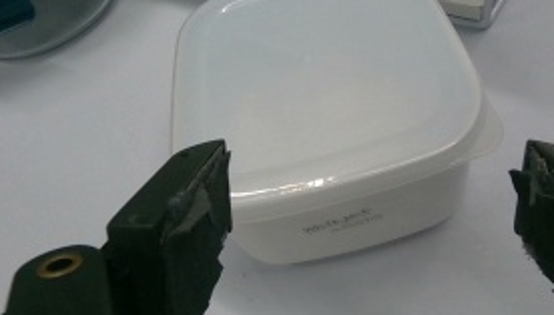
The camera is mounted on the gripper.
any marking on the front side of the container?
Yes, there's small dark lettering printed on the front.
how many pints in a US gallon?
There are 8 pints in a US gallon.
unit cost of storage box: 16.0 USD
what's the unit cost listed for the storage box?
The storage box is listed at 16.0 USD per unit.
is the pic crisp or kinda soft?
It's a bit soft and low-res, with fine detail blurred.
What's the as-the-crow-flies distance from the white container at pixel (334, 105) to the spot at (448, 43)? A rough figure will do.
50 millimetres
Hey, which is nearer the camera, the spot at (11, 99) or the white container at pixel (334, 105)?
the white container at pixel (334, 105)
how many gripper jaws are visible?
Two gripper jaws are visible, one on each side.
